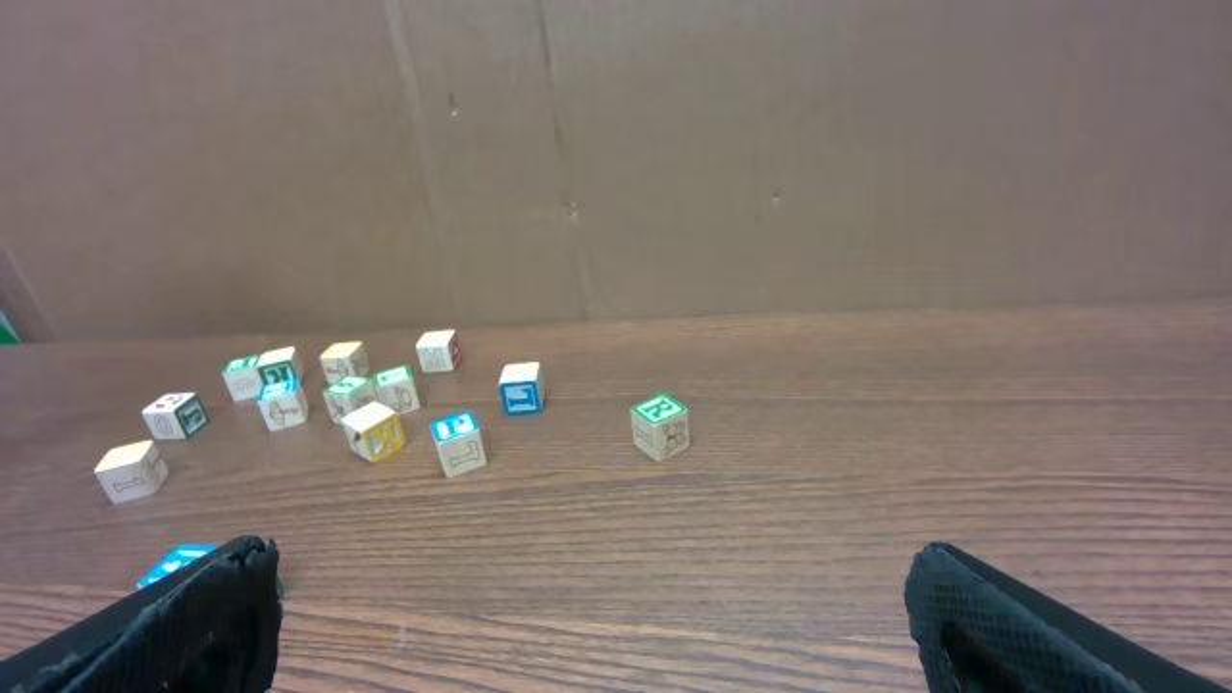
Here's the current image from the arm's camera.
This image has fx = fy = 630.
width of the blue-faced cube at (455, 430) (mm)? about 31 mm
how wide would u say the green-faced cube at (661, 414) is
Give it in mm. about 35 mm
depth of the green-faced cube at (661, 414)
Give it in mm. about 420 mm
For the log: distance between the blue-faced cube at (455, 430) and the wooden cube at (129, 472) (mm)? about 243 mm
